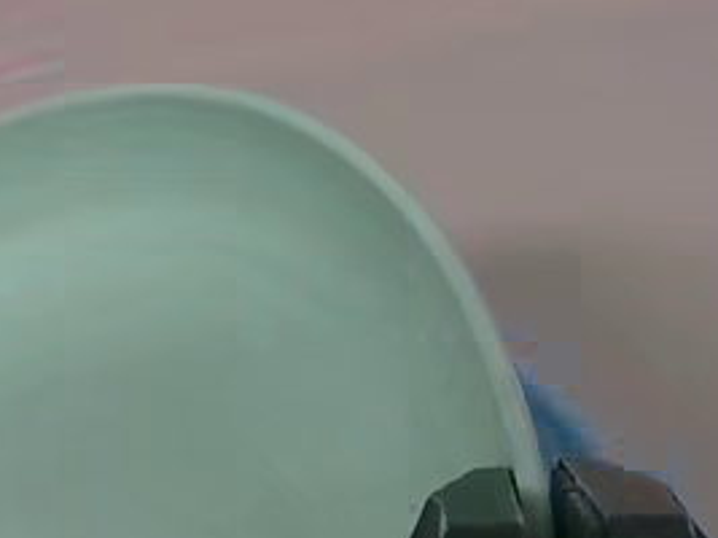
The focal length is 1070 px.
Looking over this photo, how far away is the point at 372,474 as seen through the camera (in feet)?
0.409

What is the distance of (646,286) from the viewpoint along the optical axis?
0.833 ft

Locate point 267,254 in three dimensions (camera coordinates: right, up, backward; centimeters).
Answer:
(-1.3, 0.2, -15.3)

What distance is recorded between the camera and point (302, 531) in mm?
127

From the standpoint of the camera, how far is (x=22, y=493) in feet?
0.527

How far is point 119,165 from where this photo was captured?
17.4 centimetres

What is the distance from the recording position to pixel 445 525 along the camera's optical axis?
3.16 inches

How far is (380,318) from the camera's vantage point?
0.440ft

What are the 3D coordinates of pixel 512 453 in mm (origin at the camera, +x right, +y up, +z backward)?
(15, -18, -104)

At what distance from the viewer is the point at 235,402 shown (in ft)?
0.473

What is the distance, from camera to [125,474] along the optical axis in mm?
150

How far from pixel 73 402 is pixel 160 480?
26mm

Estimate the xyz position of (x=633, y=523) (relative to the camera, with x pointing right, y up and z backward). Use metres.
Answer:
(0.021, -0.019, -0.079)
